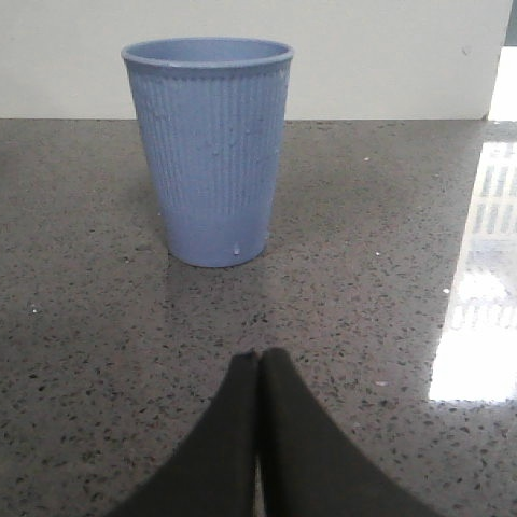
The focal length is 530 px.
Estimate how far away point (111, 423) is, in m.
0.189
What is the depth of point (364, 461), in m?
0.073
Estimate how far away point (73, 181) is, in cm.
39.7
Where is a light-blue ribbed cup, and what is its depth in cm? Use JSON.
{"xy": [209, 96], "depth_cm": 22.7}
